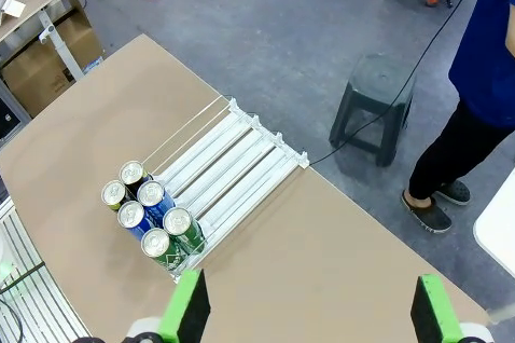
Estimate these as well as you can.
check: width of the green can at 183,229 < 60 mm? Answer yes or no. yes
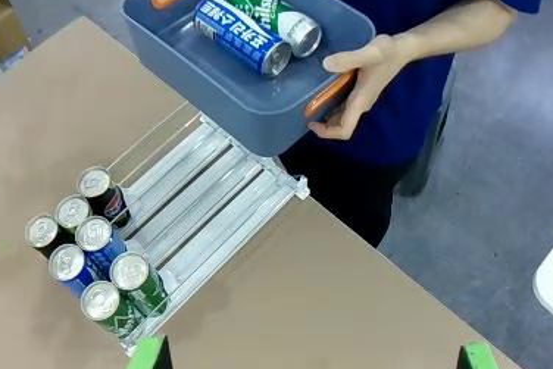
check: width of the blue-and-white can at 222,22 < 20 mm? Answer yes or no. no
